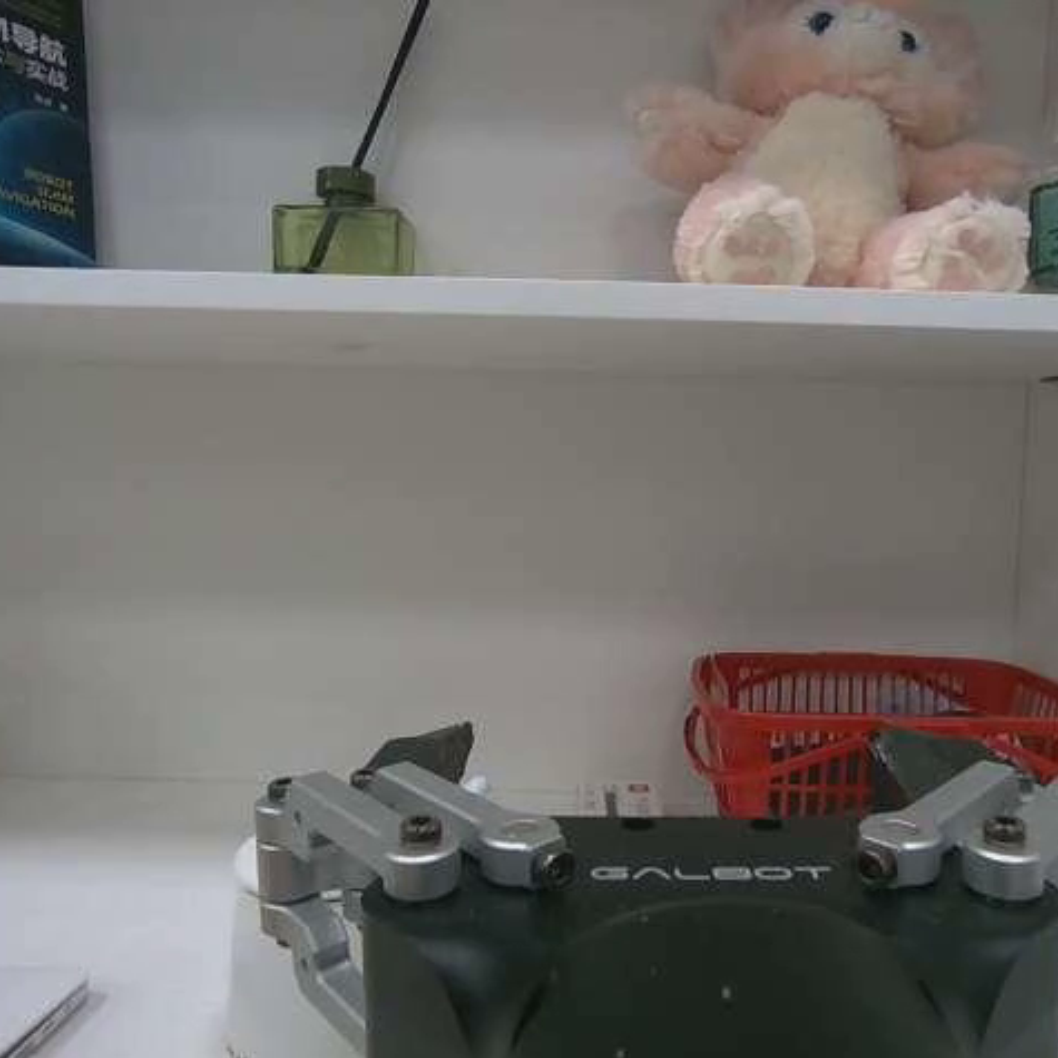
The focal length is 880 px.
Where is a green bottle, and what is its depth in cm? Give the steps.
Position in the image: (344, 234)
Edges: (272, 221), (408, 221)
Size in the image = 408 - 272 = 136 px
Real size ≈ 9.6 cm
Depth = focal length * real size / size in the image = 880 * 9.6 / 136 = 62.1 cm
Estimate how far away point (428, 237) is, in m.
0.653
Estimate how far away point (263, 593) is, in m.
0.673
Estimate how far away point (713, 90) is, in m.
0.643
